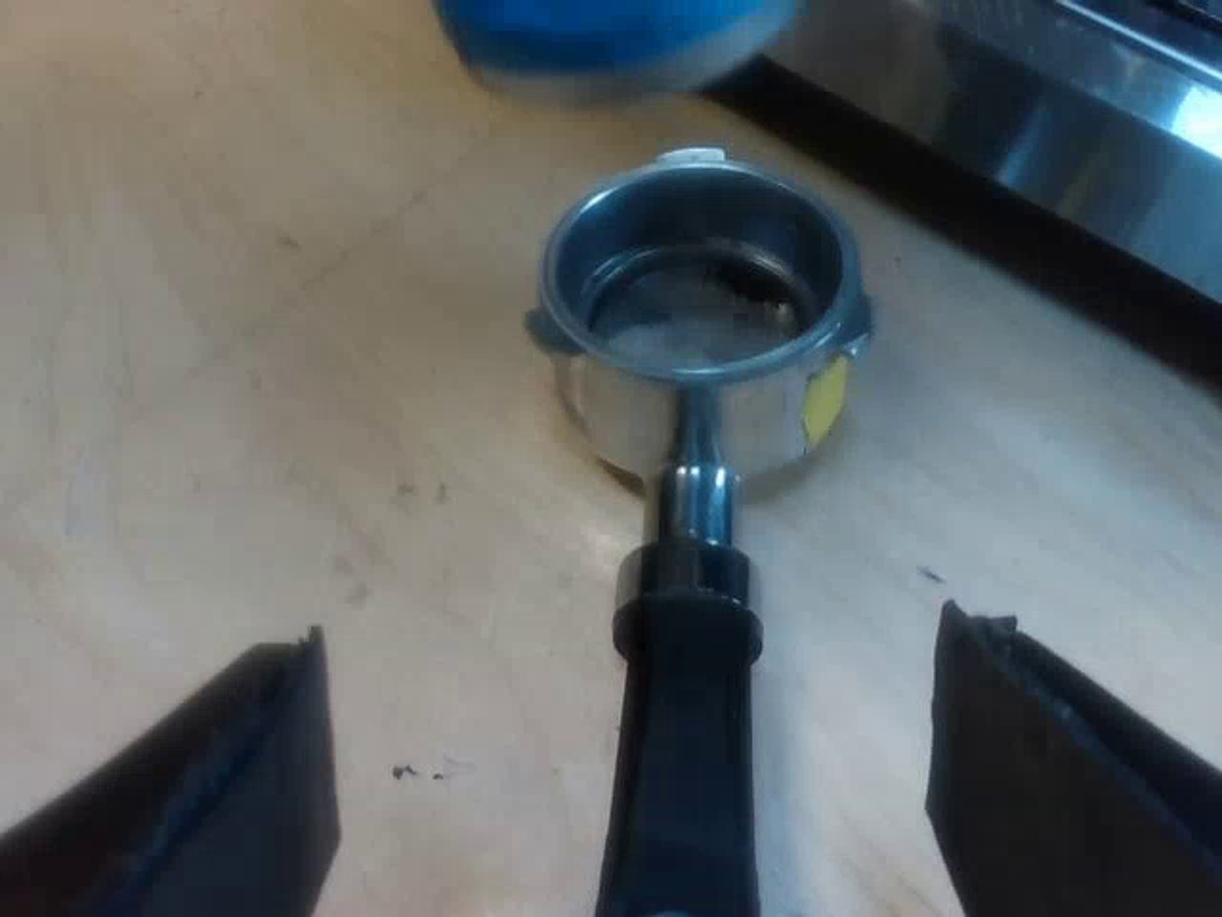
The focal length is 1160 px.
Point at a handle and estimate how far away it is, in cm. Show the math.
Location: (680, 835)
Opposite edges: (619, 754), (749, 756)
Size in the image = √((749 - 619)² + (756 - 754)²) = 130 px
Actual size ≈ 2.1 cm
Distance = focal length · actual size / size in the image = 1160 · 2.1 / 130 = 18.7 cm
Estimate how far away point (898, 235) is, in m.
0.279
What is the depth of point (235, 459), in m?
0.239
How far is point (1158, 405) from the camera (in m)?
0.253
